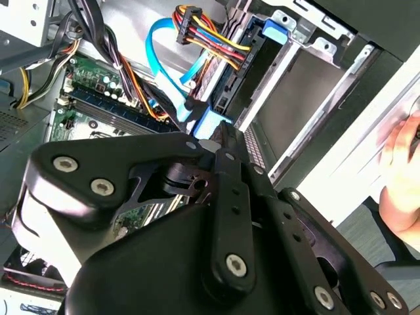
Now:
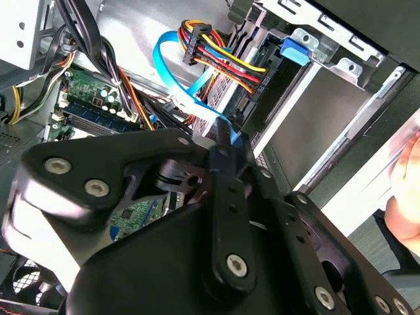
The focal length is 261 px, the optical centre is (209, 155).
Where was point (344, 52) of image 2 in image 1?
[319, 31]
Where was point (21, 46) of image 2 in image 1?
[34, 25]
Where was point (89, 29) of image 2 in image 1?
[93, 14]
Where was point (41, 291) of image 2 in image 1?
[45, 266]
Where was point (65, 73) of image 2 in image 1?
[70, 60]
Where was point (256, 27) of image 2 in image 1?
[244, 13]
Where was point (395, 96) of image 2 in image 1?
[365, 71]
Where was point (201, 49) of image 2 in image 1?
[192, 30]
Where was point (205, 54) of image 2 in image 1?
[196, 34]
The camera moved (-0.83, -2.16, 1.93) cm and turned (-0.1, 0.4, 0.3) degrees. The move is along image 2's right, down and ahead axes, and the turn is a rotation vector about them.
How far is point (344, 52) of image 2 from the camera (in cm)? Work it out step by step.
Match in image 1: (319, 31)
Lens distortion: small
Without the rotation = (319, 31) rotated by (0.1, -0.4, -0.3) degrees = (316, 30)
Shift in x = 316 - 344 = -28 px
Pixels from centre = 316 - 209 = 107 px
Depth = (focal length * move right - pixels from centre * move ahead) / shift = (261 * (-0.83) - 107 * 1.93) / (-28) = (-216.63 - 206.51) / (-28) = -423.14 / (-28) = 15.1 cm
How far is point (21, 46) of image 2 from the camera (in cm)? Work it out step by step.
Match in image 1: (34, 25)
Lens distortion: small
Without the rotation = (34, 25) rotated by (0.1, -0.4, -0.3) degrees = (31, 25)
Shift in y = 25 - 46 = -21 px
Pixels from centre = 25 - 155 = -130 px
Depth = (focal length * move down - pixels from centre * move ahead) / shift = (261 * (-2.16) - (-130) * 1.93) / (-21) = (-563.76 - (-250.9)) / (-21) = -312.86 / (-21) = 14.9 cm
